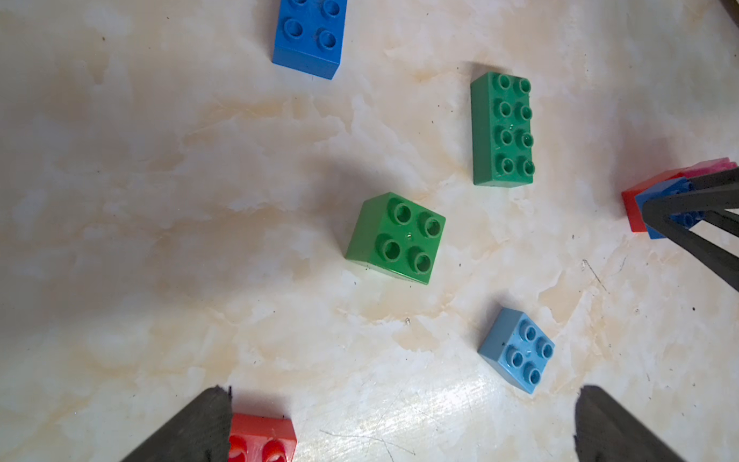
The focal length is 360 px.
**Question:** Give me the range from the camera to the spot at <515, 171>.
(A) 0.42 metres (B) 0.21 metres
**Answer:** (B)

**Question:** The spot at <397, 267> is how far from the camera?
(A) 0.33 metres (B) 0.08 metres (C) 0.16 metres
**Answer:** (C)

**Question:** does the spot at <44, 106> sit further than 0.06 metres away from the lens
(A) No (B) Yes
**Answer:** (B)

**Question:** Camera-to-spot at <88, 187> range?
(A) 0.08 metres (B) 0.04 metres (C) 0.16 metres
**Answer:** (C)

**Question:** Straight-line distance, the spot at <342, 146> to the spot at <23, 322>?
(A) 0.59 metres (B) 0.29 metres (C) 0.15 metres
**Answer:** (C)

**Question:** What's the depth to the spot at <342, 146>?
(A) 0.19 metres (B) 0.37 metres
**Answer:** (A)

**Question:** Determine whether the spot at <23, 322> is positioned at a distance of less than 0.4 metres from the camera.
(A) No (B) Yes
**Answer:** (B)

**Question:** Distance of the spot at <460, 85> from the lens?
(A) 0.22 metres (B) 0.45 metres
**Answer:** (A)

